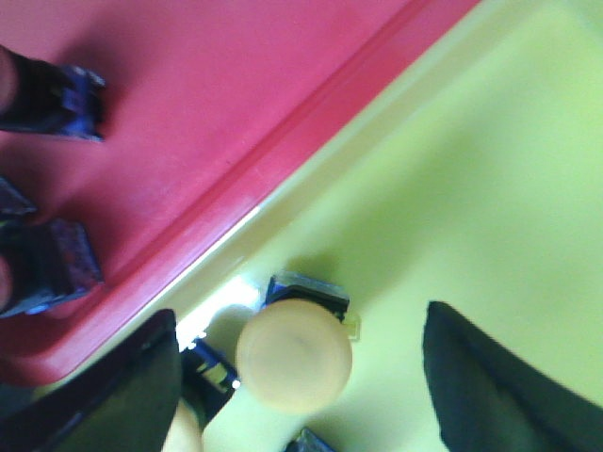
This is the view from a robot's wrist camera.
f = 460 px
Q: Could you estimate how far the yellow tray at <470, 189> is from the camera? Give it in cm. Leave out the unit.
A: 21.9
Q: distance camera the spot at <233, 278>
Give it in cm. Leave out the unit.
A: 22.9
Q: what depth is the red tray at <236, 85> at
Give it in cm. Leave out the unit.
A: 22.3
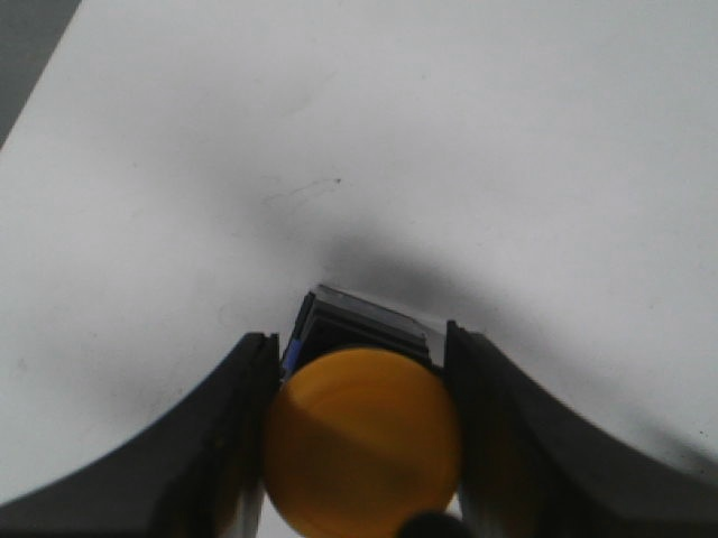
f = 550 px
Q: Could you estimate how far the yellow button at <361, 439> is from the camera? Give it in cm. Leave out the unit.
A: 10.1
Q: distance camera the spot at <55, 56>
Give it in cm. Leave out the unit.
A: 16.4
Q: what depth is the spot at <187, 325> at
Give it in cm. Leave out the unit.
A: 17.3
